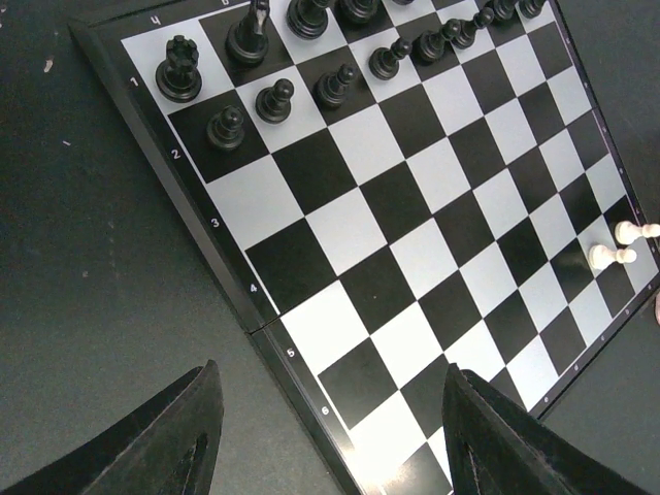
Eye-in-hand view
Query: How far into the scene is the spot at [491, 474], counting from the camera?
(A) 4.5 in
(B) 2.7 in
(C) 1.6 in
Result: B
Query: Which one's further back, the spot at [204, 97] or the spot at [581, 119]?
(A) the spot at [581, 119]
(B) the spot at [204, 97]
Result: A
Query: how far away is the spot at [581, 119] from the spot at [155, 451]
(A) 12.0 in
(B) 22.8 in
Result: A
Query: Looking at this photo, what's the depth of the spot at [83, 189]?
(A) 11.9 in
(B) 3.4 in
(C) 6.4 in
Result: C
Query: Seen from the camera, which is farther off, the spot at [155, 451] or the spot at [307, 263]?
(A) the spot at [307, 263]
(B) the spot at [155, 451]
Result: A
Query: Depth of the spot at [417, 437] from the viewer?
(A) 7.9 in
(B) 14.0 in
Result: A
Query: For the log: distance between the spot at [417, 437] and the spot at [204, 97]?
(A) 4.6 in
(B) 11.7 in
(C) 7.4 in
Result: C
